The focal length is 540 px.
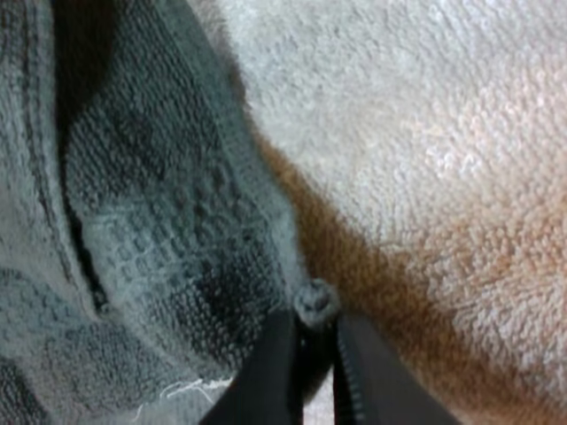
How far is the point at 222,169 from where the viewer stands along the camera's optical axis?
0.15 m

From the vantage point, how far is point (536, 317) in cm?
12.4

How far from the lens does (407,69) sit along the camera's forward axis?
130 mm

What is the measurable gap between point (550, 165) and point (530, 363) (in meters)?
0.05

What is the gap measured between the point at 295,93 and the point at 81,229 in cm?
6.9

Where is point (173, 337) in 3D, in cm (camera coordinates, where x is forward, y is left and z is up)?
(14.2, 3.1, -3.1)

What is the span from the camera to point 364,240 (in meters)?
0.14

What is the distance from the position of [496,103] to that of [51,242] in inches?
4.67

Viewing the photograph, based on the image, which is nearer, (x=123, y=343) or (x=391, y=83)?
(x=391, y=83)

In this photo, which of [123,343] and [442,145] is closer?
[442,145]

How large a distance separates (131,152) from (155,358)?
0.190ft

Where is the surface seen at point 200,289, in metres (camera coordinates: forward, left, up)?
(0.141, 0.023, -0.018)

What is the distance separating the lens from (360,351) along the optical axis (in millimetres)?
87

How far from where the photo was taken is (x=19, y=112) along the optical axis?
5.74 inches

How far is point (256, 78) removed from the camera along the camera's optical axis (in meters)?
0.15

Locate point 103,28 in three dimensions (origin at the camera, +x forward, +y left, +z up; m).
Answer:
(0.150, 0.051, 0.053)

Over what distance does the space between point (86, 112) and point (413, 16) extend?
0.295 ft

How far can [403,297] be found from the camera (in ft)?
0.45

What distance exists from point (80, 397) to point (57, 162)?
0.07 meters

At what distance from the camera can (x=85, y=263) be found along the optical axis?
148mm

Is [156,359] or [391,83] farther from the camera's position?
[156,359]
